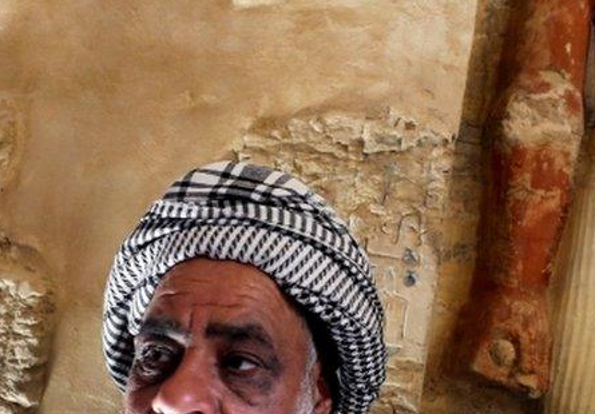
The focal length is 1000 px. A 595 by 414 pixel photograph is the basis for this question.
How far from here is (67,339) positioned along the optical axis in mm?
2050

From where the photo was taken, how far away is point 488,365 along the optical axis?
84.8 inches

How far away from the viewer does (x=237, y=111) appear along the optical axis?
2079 mm

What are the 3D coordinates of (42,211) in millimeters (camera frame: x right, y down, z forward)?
(-550, 10, 2138)

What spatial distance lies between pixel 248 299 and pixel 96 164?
88cm

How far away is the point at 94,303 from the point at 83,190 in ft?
0.81

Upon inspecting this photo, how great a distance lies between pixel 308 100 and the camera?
205cm

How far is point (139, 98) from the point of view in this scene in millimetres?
2148

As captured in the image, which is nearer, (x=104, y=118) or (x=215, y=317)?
(x=215, y=317)

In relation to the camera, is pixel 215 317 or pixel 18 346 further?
pixel 18 346

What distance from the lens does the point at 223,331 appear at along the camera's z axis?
1340 mm

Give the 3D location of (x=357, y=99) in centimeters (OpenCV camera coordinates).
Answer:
(12, -22, 203)

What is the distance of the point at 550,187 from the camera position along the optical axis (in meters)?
2.19

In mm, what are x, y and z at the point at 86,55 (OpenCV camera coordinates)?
(-470, -338, 2204)

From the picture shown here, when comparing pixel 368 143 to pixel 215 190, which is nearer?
pixel 215 190

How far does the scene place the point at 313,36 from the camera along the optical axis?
209cm

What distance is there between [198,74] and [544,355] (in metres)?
0.95

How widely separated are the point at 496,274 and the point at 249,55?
0.72 m

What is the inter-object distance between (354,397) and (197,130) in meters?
0.79

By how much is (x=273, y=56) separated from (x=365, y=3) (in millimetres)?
222

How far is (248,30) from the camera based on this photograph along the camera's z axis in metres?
2.13
